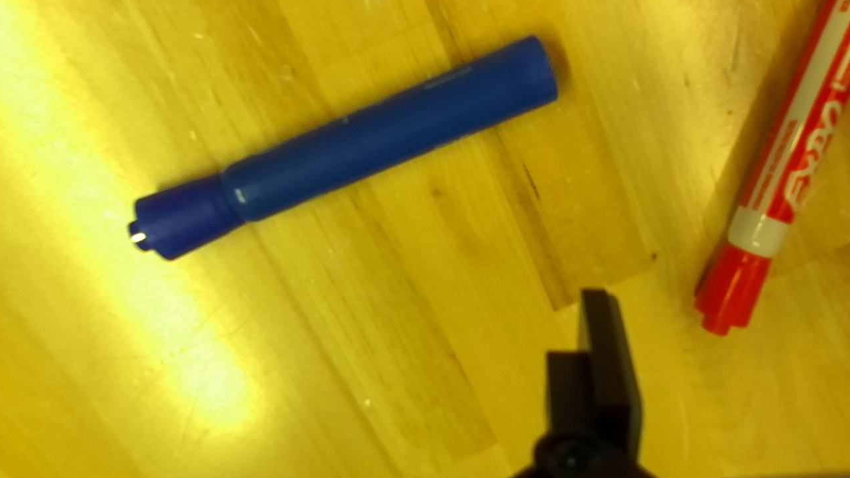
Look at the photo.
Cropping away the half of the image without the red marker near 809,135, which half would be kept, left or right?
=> right
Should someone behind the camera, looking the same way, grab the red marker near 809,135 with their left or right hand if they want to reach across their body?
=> left
